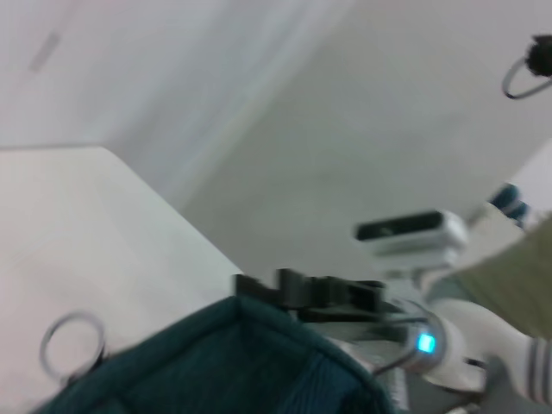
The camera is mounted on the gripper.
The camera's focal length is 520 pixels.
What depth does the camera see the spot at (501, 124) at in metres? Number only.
1.49

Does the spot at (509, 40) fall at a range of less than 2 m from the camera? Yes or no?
yes

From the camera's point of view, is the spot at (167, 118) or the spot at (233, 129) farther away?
spot at (233, 129)

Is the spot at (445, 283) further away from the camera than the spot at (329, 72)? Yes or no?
no

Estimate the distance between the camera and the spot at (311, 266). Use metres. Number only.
1.62

